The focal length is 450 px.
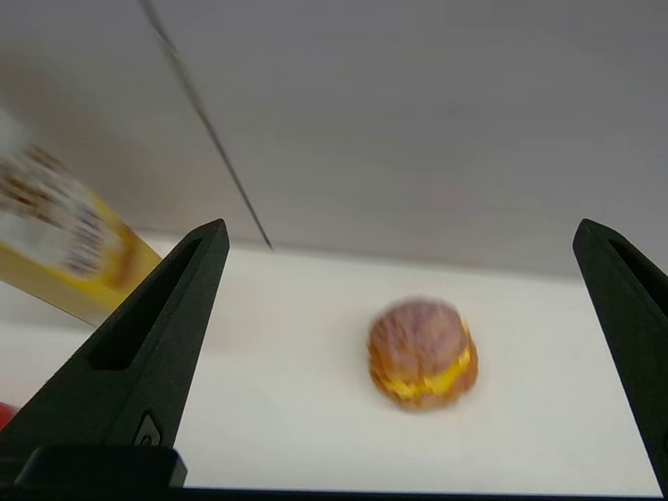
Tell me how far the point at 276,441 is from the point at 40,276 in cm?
19.0

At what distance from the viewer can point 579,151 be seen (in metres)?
0.226

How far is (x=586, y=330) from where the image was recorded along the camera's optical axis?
348 millimetres

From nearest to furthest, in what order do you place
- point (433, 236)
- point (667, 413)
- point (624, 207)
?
point (667, 413) < point (624, 207) < point (433, 236)

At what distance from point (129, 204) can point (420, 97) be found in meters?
0.253

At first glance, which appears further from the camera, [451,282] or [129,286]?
[451,282]

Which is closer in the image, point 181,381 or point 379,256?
point 181,381

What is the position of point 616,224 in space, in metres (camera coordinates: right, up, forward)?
(0.184, 0.017, 0.284)

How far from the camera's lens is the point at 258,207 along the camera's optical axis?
0.336m

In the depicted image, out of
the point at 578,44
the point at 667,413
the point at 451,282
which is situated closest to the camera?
the point at 667,413

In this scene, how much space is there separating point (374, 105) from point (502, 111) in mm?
60

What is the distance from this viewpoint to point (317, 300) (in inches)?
14.94

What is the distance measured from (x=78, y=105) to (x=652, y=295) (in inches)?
10.92

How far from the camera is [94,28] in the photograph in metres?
0.204

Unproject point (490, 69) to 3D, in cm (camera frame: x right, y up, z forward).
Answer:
(6.6, 7.7, 18.8)

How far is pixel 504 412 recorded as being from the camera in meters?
0.326

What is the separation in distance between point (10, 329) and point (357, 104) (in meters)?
0.358

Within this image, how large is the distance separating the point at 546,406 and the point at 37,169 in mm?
353

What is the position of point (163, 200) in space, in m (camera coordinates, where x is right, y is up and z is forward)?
(-0.128, 0.037, 0.349)

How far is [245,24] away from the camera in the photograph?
18.8cm

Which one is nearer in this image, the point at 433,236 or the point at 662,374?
the point at 662,374

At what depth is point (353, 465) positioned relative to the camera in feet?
1.050

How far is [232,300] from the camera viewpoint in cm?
38.7
